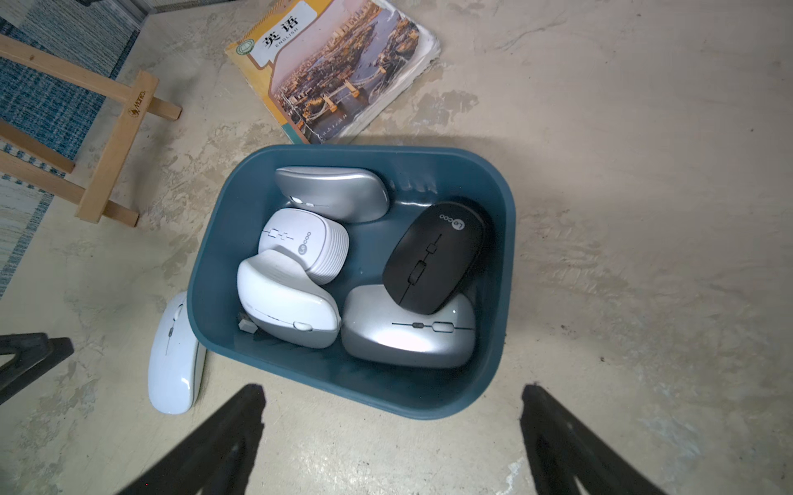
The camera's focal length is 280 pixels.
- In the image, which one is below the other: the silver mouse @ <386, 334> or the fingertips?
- the fingertips
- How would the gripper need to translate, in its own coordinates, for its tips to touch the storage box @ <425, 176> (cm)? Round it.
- right: 3cm / up: 3cm / forward: 17cm
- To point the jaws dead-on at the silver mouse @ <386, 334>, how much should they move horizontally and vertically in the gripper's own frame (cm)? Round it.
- left: 1cm / down: 7cm
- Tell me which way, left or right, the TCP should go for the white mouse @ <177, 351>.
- left
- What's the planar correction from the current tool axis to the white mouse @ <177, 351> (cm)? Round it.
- left: 21cm / down: 12cm
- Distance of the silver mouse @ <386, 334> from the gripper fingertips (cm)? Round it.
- 12cm
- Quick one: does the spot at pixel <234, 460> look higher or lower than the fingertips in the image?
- lower
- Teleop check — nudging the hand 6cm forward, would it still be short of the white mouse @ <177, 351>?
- yes
